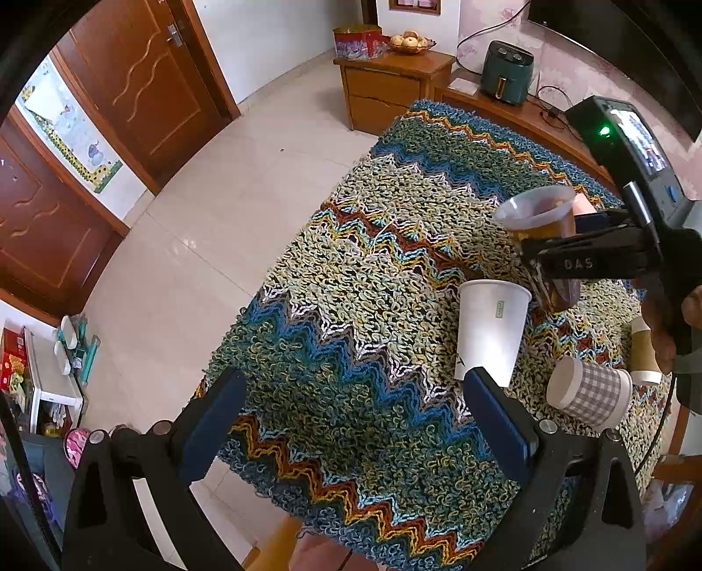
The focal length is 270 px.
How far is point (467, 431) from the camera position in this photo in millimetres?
222

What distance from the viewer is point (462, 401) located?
0.23 metres

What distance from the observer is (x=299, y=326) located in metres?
0.28

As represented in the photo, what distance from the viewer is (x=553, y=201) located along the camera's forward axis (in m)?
0.20

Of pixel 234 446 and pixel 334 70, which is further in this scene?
pixel 334 70

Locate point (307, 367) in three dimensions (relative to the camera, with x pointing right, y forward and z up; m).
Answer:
(-0.045, 0.265, -0.075)

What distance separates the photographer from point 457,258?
28.7 cm

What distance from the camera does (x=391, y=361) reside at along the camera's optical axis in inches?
10.17

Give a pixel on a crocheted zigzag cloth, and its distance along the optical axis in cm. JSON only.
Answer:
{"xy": [373, 316], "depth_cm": 27.6}

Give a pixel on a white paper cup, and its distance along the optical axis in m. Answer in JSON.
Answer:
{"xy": [489, 329], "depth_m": 0.198}

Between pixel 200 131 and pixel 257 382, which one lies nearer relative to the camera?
pixel 257 382

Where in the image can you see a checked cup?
(588, 391)

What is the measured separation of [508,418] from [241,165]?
5.443 feet

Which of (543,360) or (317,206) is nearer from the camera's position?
(543,360)

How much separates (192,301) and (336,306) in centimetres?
105.9

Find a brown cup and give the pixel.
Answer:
(643,351)

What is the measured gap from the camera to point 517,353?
202mm

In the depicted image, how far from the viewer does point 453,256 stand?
0.941 feet

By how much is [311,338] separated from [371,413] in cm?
9.7

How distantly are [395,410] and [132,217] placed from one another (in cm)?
195.9

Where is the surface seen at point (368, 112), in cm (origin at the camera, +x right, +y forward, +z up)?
(8.5, 117.4, 94.1)
